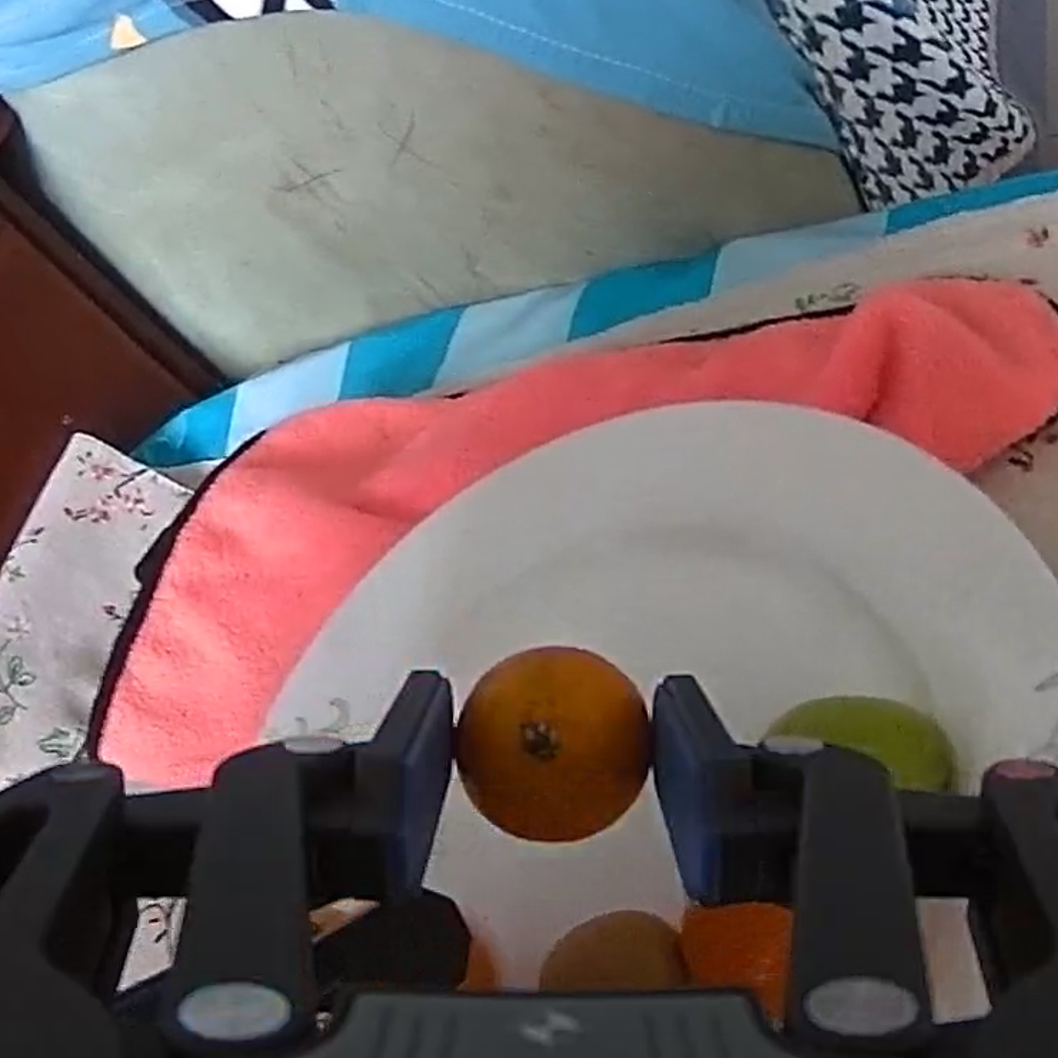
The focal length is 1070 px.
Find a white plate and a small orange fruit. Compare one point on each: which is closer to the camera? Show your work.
White plate: at (787, 555), depth: about 21.8 cm
Small orange fruit: at (556, 722), depth: about 13.1 cm
Depths: 13.1 < 21.8
Answer: small orange fruit
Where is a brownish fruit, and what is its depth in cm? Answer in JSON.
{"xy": [628, 948], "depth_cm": 16.7}
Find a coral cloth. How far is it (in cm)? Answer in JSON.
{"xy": [961, 368], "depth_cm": 21.9}
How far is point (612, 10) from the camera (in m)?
0.28
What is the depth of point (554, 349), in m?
0.35
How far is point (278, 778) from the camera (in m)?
0.09
